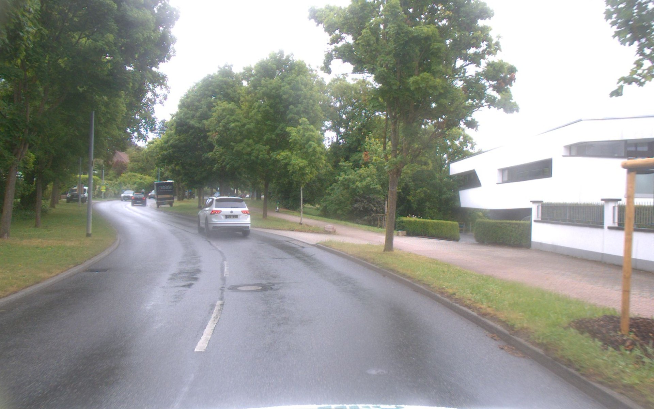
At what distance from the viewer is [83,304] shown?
844 cm

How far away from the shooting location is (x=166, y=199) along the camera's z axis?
2428 inches

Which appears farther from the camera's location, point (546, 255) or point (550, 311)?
point (546, 255)

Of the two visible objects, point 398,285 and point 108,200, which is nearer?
point 398,285

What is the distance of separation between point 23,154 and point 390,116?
11650mm

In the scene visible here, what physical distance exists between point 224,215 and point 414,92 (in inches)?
404

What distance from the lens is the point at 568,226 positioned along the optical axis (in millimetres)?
18734

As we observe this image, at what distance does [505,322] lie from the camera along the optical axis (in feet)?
21.5

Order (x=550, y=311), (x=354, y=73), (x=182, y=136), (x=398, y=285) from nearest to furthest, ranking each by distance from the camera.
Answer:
(x=550, y=311), (x=398, y=285), (x=354, y=73), (x=182, y=136)

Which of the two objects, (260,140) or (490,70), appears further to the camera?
(260,140)

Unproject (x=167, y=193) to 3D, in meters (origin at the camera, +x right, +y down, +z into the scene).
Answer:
(-18.45, -0.81, 61.66)

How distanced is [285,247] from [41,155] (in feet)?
44.6

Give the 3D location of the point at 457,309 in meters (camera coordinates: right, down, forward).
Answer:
(1.79, 1.47, 7.83)

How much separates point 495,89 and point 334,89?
160 ft

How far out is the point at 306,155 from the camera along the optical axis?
37.5 m

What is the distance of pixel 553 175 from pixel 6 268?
95.0ft

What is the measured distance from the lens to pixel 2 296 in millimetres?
8569

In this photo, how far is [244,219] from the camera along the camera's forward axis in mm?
22304

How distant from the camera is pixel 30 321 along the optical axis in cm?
726

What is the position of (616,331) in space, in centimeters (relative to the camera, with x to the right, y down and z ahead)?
(275, 120, 533)

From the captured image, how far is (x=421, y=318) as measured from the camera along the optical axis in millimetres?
7370

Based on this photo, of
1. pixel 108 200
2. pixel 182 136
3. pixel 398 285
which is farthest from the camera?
pixel 108 200

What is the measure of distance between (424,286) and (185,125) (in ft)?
124
